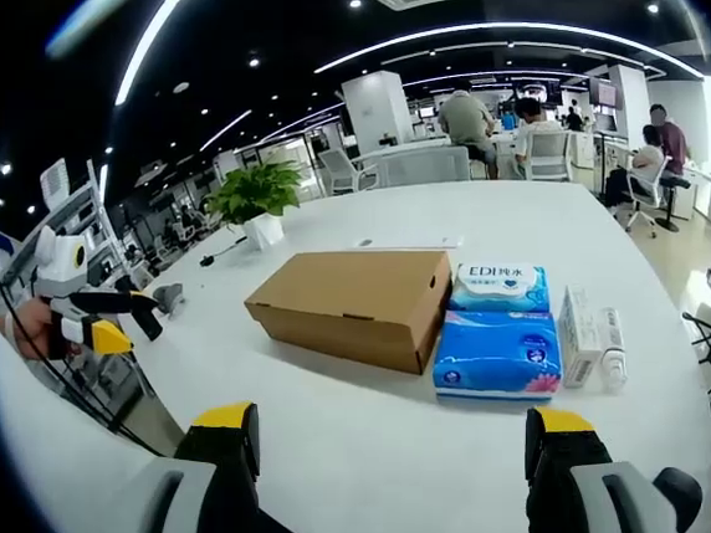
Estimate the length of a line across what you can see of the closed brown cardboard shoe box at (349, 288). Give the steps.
Physical size: about 16.9 cm
Edge pixels: (333, 356), (359, 249)
Size in pixels = sqrt((359 - 333)^2 + (356 - 249)^2) = 110 px
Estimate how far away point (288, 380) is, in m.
0.36
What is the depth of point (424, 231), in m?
0.67
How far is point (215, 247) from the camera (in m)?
1.27
